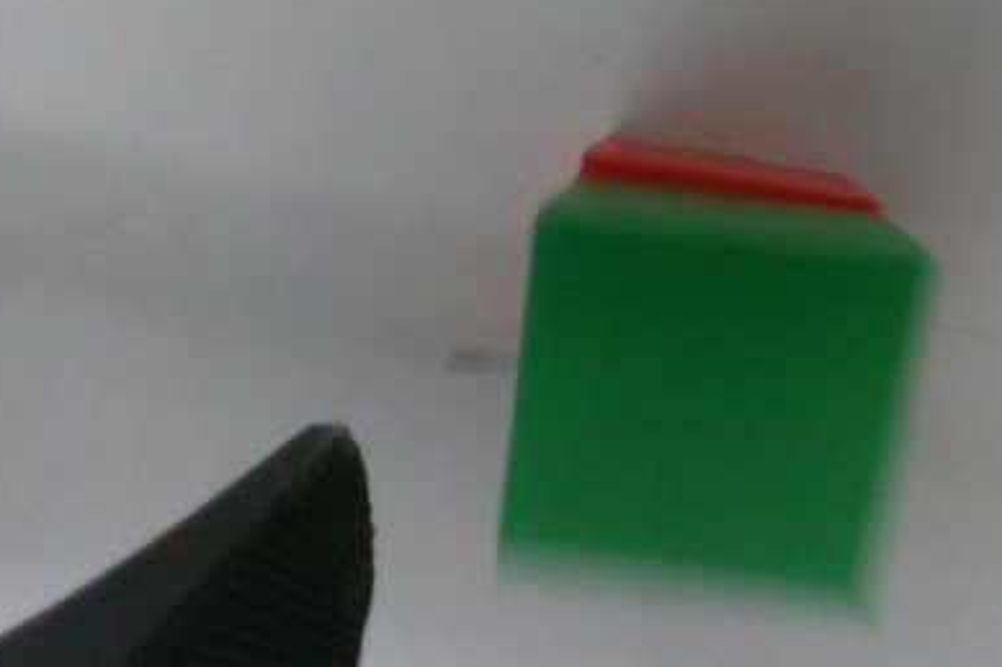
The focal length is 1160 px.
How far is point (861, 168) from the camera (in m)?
0.238
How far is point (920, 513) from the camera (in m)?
0.245
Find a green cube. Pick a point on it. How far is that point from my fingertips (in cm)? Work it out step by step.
Where the fingertips would meet: pixel (716, 523), depth ~ 11.9 cm
Green cube: pixel (722, 307), depth ~ 13.8 cm
Ahead = object depth - fingertip depth = 13.8 - 11.9 = 1.9 cm
Right of the fingertips ~ 0.2 cm
Down from the fingertips ~ -2.0 cm
Total distance = sqrt(ahead**2 + right**2 + down**2) = sqrt(1.9**2 + 0.2**2 + (-2.0)**2) = 2.8 cm
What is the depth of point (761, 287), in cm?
13.8
